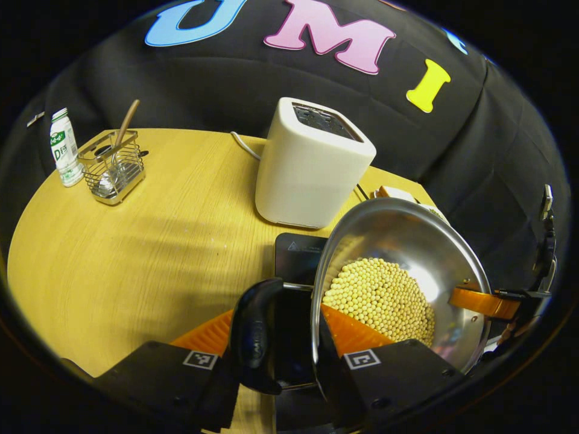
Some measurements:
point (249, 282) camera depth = 21.5 centimeters
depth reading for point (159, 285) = 17.4 centimeters
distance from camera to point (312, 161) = 19.9 centimeters
